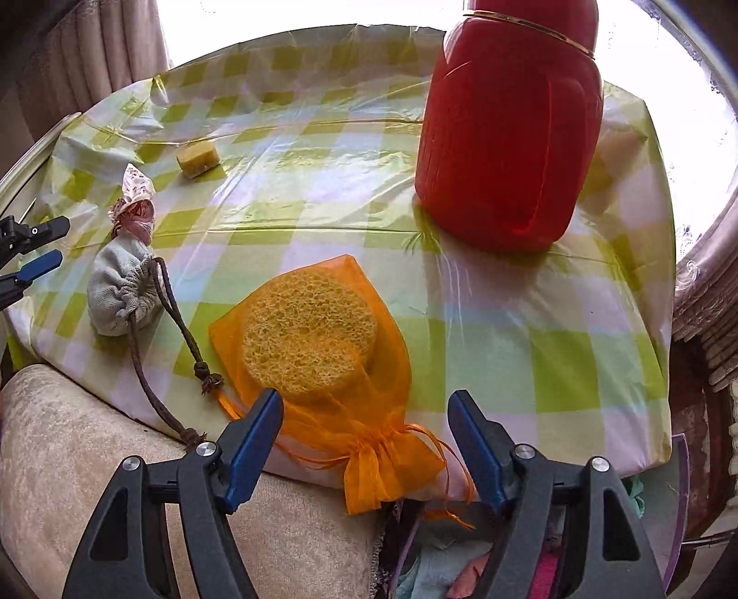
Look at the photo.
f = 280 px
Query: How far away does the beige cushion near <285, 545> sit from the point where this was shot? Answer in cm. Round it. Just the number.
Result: 9
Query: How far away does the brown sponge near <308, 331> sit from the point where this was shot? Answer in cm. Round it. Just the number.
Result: 15
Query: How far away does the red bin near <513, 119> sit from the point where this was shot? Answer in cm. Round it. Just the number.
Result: 11
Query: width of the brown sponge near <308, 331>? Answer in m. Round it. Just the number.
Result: 0.07
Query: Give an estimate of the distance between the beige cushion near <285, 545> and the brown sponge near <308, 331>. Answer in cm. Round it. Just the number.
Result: 11
